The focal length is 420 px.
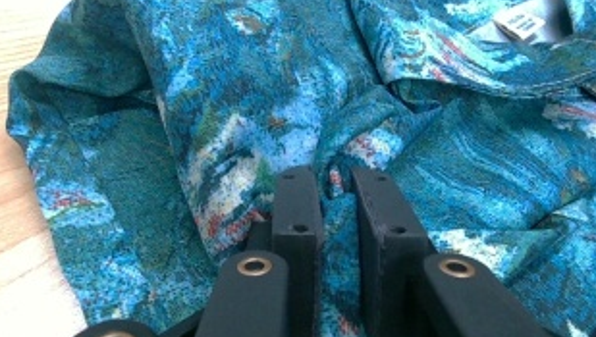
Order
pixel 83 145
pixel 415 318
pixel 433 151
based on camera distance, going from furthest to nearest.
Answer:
pixel 433 151 → pixel 83 145 → pixel 415 318

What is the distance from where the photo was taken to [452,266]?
0.07m

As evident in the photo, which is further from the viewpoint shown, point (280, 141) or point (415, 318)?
point (280, 141)

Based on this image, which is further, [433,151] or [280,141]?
[433,151]

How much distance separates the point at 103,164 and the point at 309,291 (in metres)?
0.06

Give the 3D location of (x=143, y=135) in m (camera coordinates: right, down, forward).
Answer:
(-0.037, -0.008, 0.099)

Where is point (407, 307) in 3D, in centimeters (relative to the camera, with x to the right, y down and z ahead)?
(2.0, 2.6, 7.7)

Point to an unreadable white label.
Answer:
(529, 24)

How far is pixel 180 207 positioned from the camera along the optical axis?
0.09m

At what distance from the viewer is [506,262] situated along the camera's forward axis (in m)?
0.10

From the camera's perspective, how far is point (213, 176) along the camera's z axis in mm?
87

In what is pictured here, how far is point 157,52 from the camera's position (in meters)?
0.09

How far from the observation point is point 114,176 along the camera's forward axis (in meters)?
0.09

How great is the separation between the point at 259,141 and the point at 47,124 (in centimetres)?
4.8

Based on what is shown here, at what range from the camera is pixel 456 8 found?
172 millimetres

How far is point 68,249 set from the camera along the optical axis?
8.2 centimetres
